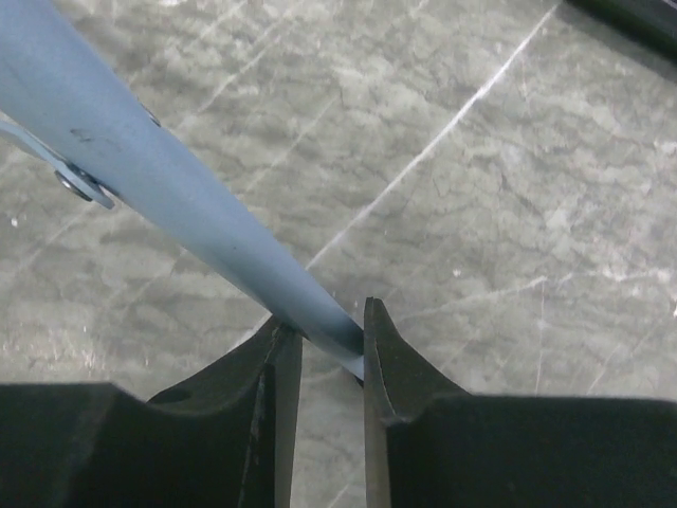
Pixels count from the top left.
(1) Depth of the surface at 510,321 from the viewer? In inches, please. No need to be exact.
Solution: 8 in
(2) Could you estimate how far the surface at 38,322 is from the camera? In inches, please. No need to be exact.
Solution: 7 in
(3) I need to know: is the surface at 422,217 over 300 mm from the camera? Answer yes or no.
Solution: no
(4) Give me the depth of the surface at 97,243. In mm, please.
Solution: 171 mm
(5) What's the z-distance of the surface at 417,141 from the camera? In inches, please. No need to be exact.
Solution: 8 in
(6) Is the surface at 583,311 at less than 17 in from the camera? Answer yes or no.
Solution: yes
